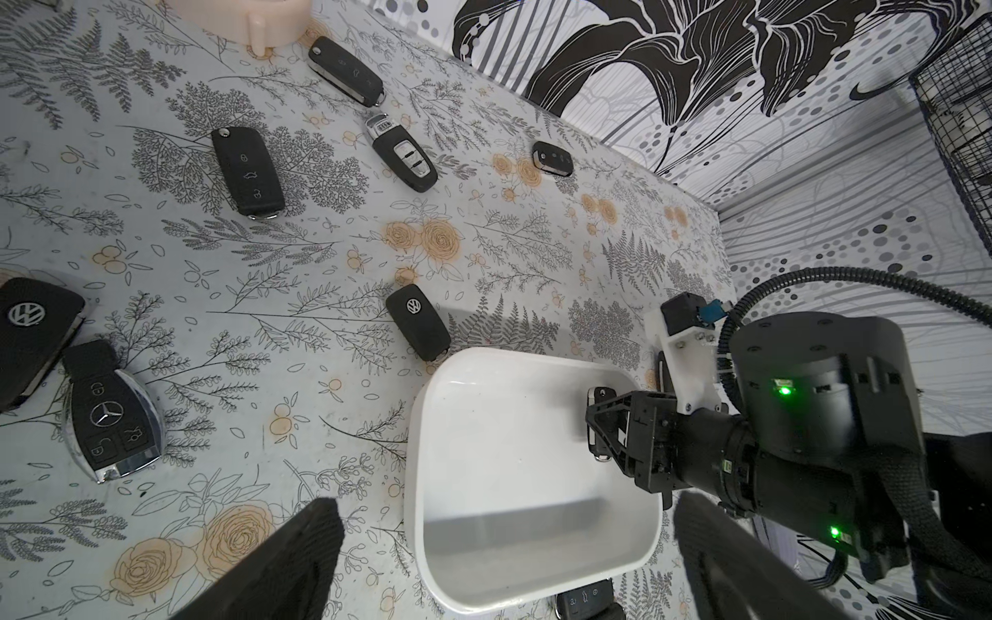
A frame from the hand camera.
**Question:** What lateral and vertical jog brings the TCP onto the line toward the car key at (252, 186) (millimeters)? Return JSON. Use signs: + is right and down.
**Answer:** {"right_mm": -186, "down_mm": -49}

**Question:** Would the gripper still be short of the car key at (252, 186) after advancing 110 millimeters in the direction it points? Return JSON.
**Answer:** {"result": true}

